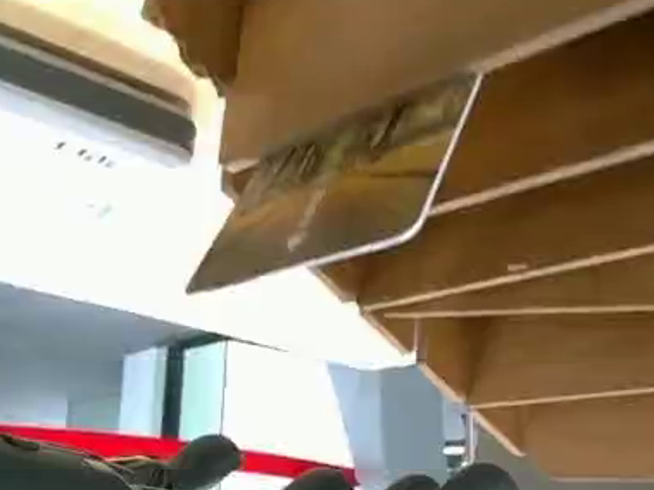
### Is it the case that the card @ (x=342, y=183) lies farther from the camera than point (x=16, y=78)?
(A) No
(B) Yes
(A) No

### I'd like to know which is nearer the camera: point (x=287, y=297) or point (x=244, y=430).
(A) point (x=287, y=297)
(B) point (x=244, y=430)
(A) point (x=287, y=297)

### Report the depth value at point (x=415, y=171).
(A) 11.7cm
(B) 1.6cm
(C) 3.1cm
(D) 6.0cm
(A) 11.7cm

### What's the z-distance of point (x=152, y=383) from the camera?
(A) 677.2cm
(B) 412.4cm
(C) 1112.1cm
(B) 412.4cm

